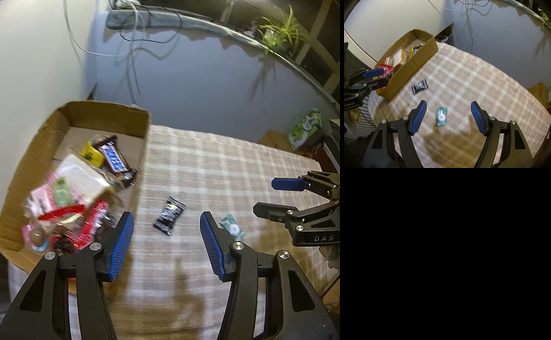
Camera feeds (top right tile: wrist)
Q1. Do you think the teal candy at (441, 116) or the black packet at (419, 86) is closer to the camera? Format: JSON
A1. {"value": "teal candy"}

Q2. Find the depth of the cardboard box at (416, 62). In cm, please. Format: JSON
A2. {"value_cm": 21.8}

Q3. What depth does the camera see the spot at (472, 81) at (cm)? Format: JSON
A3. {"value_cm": 20.2}

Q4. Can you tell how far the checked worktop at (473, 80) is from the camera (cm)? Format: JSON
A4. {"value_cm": 20.2}

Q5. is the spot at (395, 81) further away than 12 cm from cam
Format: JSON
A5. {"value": true}

